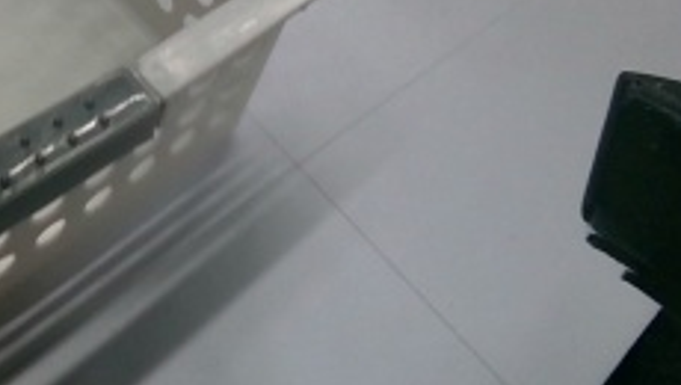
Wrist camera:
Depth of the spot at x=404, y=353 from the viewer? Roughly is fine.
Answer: 191 mm
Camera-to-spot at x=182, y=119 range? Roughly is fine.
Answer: 159 mm
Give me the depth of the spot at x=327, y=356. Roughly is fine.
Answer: 183 mm
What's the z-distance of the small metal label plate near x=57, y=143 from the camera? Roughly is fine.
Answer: 97 mm
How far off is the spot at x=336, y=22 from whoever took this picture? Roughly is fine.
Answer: 245 mm
